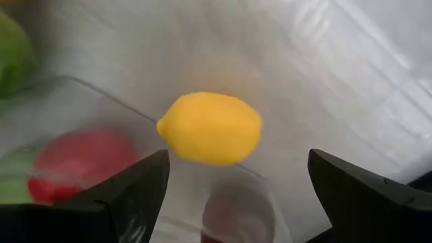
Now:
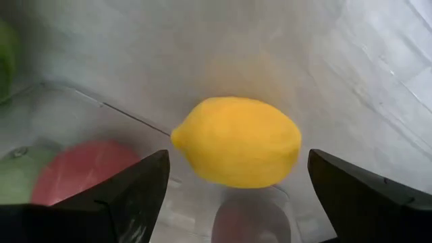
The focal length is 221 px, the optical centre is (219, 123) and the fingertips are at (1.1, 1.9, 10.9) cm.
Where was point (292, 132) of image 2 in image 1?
[254, 120]
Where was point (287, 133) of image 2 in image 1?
[250, 121]
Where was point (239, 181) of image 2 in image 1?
[212, 158]
